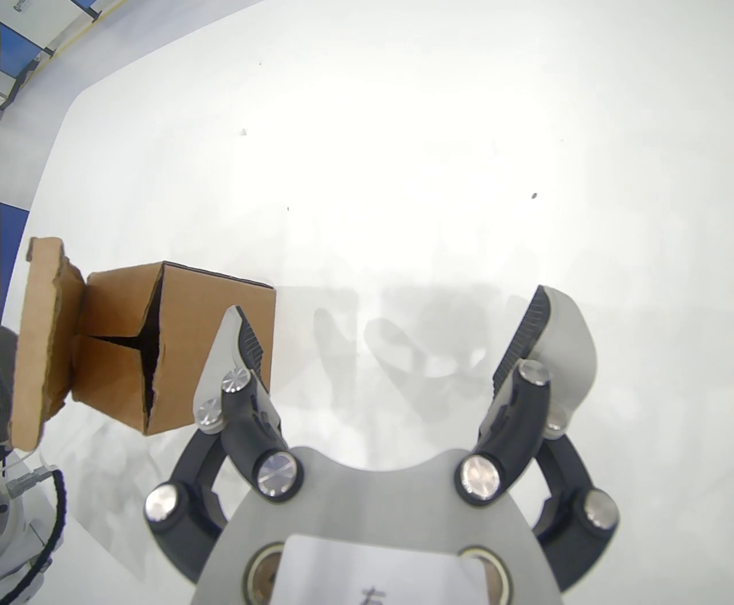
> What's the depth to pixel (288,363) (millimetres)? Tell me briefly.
Along the camera's viewing axis, pixel (288,363) is 191 mm out.
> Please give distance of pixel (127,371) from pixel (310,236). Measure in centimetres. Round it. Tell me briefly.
As the crow flies, pixel (127,371) to pixel (310,236) is 13 cm.
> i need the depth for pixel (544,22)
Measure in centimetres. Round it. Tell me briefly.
Seen from the camera, pixel (544,22) lies at a depth of 17 cm.
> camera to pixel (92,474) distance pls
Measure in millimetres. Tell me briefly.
Pixel (92,474) sits 246 mm from the camera.
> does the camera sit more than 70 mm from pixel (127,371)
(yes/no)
yes
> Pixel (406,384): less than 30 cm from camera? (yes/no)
yes
